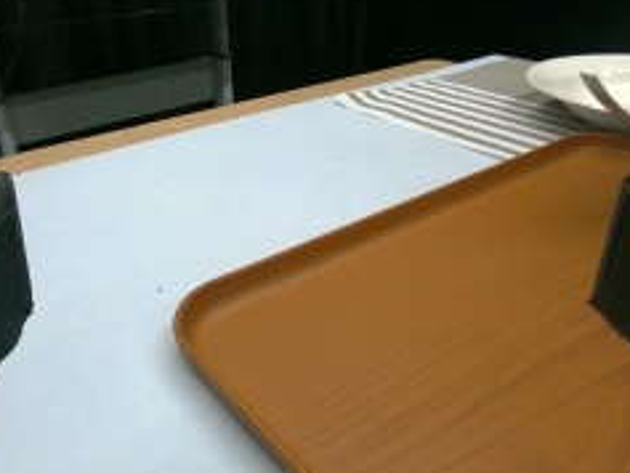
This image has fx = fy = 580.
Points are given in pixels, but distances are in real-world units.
[request] Give me the direct distance from the spot at (261, 463) to the spot at (591, 139). Answer in a sentence.
[reply] The straight-line distance between the spot at (261, 463) and the spot at (591, 139) is 376 millimetres.
[request] does the camera sit more than 300 millimetres from the spot at (261, 463)
[reply] No
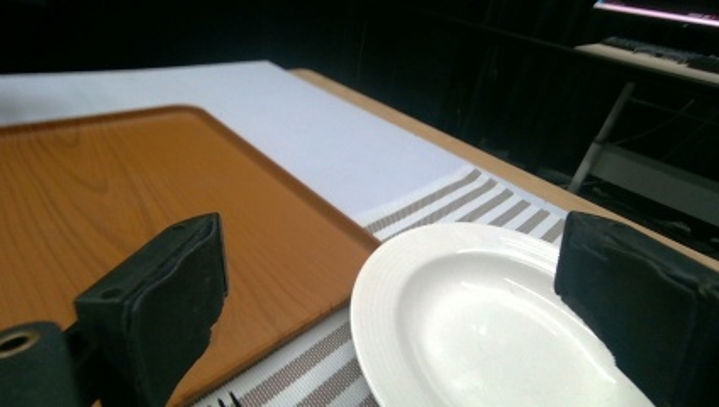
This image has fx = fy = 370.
[request] Give me the direct distance from the spot at (662, 195) to the spot at (453, 107). Answer in a sentence.
[reply] The straight-line distance between the spot at (662, 195) and the spot at (453, 107) is 896 millimetres.
[request] does the camera sit more than 3400 millimetres from the spot at (616, 178)
[reply] No
